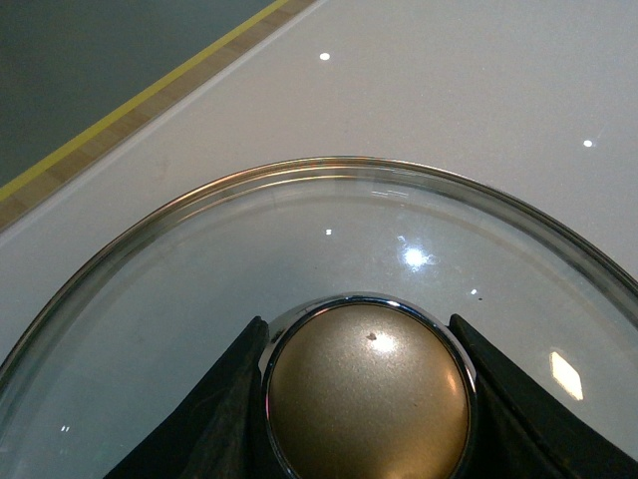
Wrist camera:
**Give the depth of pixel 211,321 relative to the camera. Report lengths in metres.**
0.167 metres.

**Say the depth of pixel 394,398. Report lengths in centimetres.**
7.6 centimetres.

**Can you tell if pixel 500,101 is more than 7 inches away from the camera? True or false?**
True.

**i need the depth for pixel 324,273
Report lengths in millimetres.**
172 millimetres.

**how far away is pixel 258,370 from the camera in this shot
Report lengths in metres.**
0.077 metres.

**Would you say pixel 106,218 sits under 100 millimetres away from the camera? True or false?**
False.

